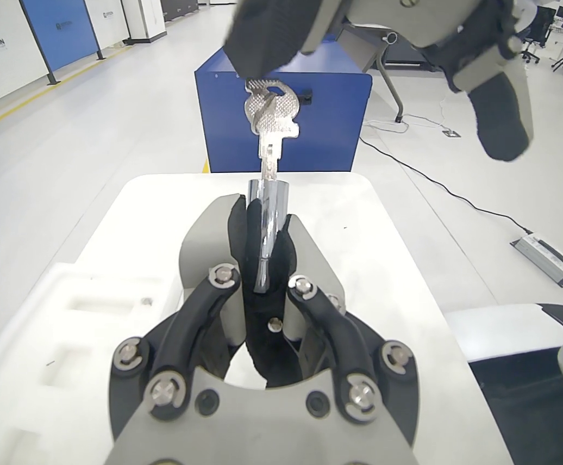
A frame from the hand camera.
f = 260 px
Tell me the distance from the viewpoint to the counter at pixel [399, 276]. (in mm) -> The camera is 446mm from the counter at pixel [399, 276].
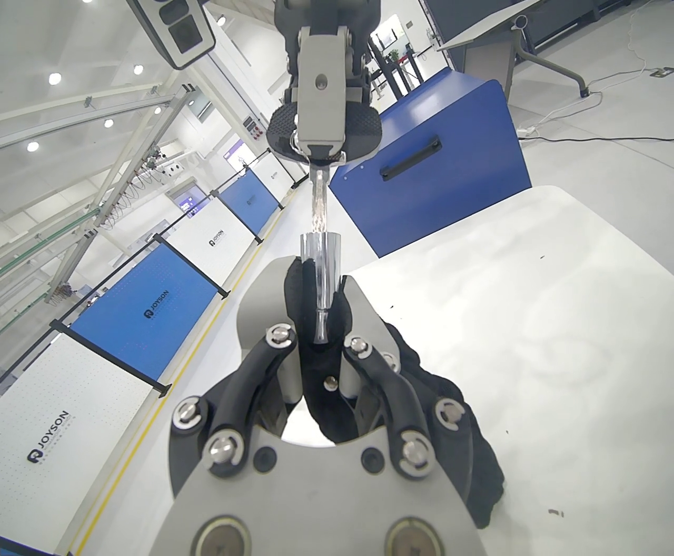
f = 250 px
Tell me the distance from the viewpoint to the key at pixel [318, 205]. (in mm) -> The camera is 127mm from the key at pixel [318, 205].
